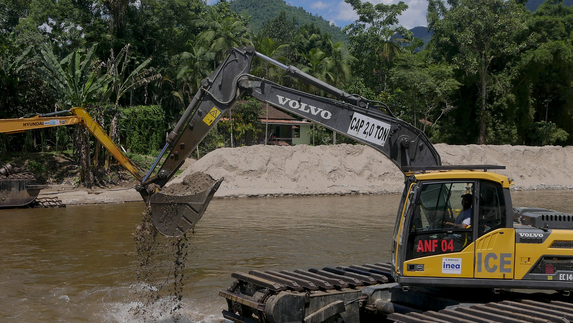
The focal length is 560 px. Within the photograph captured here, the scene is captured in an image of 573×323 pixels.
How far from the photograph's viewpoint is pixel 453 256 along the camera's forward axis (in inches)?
266

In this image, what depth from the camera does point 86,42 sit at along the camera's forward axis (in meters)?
36.0

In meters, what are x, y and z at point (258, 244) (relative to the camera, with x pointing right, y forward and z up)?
(-0.80, 15.56, -2.32)

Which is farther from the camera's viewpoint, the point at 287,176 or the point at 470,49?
the point at 470,49

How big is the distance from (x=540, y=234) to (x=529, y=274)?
0.50 m

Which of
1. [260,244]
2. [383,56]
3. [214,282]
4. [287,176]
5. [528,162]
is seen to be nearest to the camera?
[214,282]

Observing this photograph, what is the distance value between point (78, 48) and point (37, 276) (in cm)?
2454

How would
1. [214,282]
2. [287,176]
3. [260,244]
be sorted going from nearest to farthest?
[214,282], [260,244], [287,176]

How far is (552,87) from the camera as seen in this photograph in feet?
154

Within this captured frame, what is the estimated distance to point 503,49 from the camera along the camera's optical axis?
139ft

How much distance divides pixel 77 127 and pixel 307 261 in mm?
18141

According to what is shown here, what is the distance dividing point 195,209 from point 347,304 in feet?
8.13

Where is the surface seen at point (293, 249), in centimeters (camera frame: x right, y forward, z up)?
(17, 1497, -237)

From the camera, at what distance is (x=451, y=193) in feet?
22.9

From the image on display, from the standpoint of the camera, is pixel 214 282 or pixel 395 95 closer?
pixel 214 282

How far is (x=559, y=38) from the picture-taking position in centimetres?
4670

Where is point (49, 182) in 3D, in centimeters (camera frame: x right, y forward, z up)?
(-1269, 2899, -110)

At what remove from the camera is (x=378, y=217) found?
21.2 meters

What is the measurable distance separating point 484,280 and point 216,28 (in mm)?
38225

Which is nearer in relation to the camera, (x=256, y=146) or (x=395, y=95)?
(x=256, y=146)

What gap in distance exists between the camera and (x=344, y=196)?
28990 millimetres

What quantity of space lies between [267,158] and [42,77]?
12352mm

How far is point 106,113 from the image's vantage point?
33468mm
